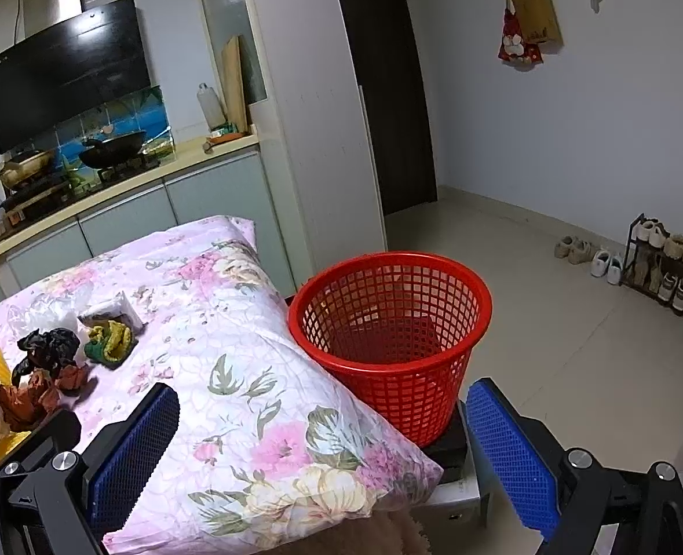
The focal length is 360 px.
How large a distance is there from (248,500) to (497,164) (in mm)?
2251

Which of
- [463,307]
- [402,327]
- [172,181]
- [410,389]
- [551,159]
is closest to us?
[410,389]

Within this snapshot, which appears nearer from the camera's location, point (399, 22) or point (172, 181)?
point (172, 181)

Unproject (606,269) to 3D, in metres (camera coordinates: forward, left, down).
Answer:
(1.338, -1.245, -0.046)

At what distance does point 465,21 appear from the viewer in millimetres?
1612

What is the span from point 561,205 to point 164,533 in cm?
212.2

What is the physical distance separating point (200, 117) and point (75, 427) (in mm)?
1825

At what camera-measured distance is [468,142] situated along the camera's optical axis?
2.120 meters

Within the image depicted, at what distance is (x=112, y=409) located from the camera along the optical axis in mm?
245

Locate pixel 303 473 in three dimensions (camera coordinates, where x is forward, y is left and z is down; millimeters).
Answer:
(186, 21, 114)

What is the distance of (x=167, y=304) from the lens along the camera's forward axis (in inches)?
15.57

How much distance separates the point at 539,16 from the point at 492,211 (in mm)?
1305

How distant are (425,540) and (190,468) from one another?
0.885 feet

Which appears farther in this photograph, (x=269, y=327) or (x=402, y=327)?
(x=402, y=327)

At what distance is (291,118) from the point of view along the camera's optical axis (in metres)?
1.039

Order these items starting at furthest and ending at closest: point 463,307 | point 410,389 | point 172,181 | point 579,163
point 579,163
point 172,181
point 463,307
point 410,389

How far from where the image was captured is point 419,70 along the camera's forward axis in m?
2.116

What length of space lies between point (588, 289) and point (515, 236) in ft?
2.006

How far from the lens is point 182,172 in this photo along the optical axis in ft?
3.856

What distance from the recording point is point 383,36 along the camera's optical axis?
191.5 centimetres

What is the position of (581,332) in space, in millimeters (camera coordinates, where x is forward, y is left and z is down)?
(1119, -911, 200)

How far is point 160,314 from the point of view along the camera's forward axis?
0.374 metres

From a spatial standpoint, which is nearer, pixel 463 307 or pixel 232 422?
pixel 232 422
